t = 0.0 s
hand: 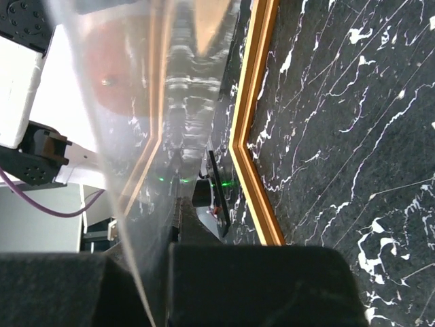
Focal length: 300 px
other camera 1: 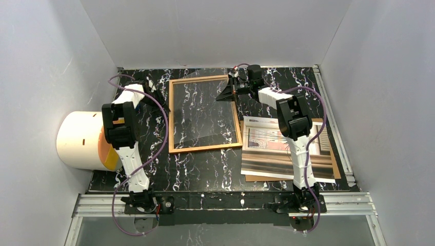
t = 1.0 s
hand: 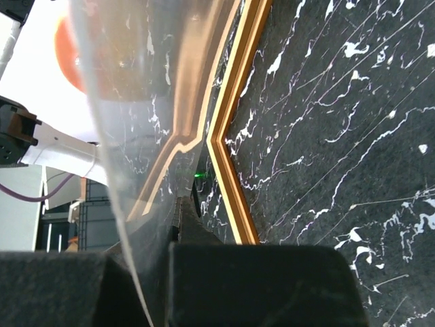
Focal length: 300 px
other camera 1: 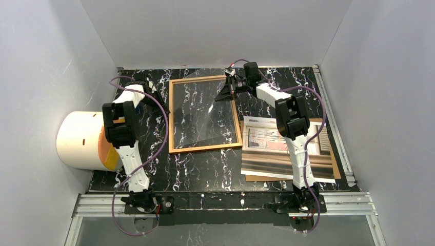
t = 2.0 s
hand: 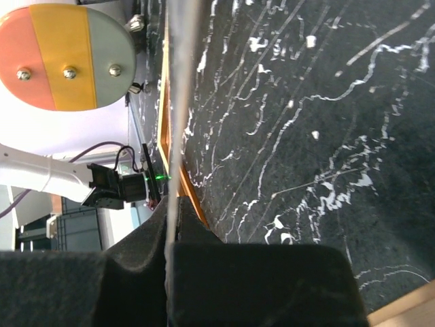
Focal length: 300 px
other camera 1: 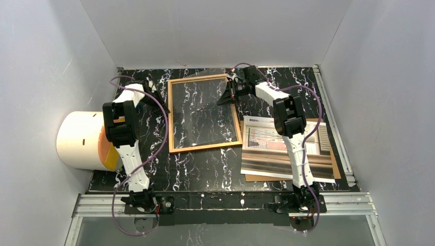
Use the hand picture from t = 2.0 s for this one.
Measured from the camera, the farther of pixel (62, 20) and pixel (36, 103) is pixel (36, 103).
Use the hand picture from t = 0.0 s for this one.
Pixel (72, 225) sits 2.891 m from the camera.
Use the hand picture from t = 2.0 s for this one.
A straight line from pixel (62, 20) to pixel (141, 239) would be 0.465 m long.
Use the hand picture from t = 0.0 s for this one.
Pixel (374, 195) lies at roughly 0.197 m from the camera.
